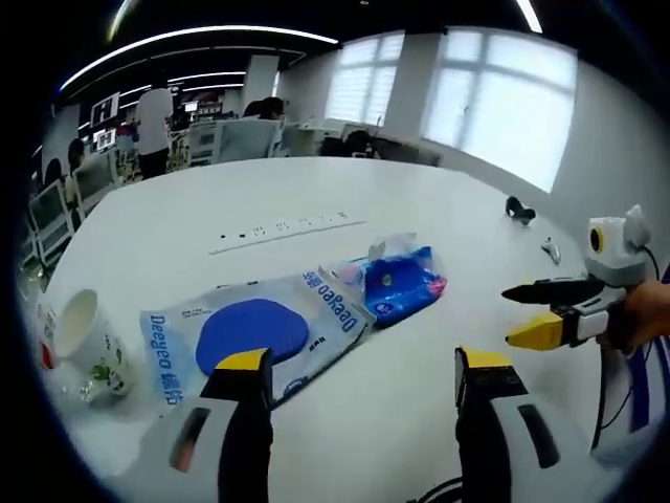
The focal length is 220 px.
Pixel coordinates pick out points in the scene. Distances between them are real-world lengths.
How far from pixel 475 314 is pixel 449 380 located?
11.9 centimetres

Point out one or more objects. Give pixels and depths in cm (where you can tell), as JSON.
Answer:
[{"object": "flat Deeyeo bag", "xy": [257, 337], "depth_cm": 17.4}, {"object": "blue pack", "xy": [403, 283], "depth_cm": 27.3}, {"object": "paper cup", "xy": [79, 330]}, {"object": "power strip", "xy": [288, 233], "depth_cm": 34.6}, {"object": "white table", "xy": [440, 220], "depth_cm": 52.4}]

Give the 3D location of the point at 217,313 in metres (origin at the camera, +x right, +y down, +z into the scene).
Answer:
(-0.135, 0.054, 0.180)

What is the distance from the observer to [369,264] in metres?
0.230

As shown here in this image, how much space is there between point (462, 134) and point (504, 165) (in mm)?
597

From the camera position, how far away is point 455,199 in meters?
0.746

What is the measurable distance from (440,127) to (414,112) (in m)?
0.450

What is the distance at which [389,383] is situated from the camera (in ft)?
0.578

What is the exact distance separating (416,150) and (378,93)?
1410mm

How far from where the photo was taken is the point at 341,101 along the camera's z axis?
3324 mm

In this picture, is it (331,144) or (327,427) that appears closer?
(327,427)

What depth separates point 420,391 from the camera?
0.563 ft

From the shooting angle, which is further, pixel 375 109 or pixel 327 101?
pixel 327 101

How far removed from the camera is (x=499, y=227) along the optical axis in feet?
2.009

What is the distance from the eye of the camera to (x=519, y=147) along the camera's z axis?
61.50 inches

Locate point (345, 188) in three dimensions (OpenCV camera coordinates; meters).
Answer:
(-0.028, -0.190, 0.582)

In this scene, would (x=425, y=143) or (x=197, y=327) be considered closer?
(x=197, y=327)

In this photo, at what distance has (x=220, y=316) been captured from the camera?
0.586ft
